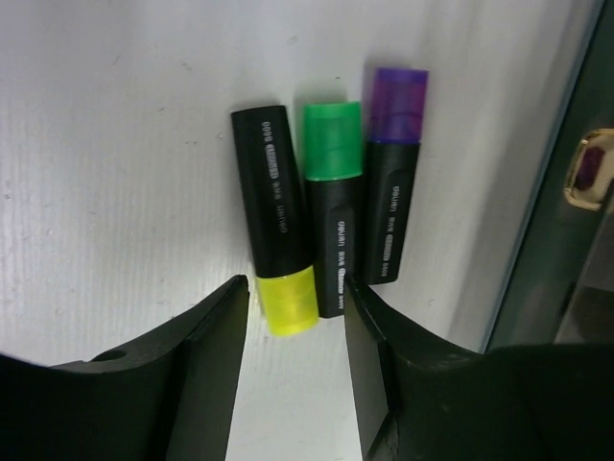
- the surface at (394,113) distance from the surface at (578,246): 0.124 m
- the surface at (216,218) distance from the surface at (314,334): 0.085 m
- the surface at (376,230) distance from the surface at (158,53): 0.120 m
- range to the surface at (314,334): 0.207 m
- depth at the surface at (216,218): 0.169 m
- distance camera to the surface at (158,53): 0.142 m
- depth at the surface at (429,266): 0.220 m
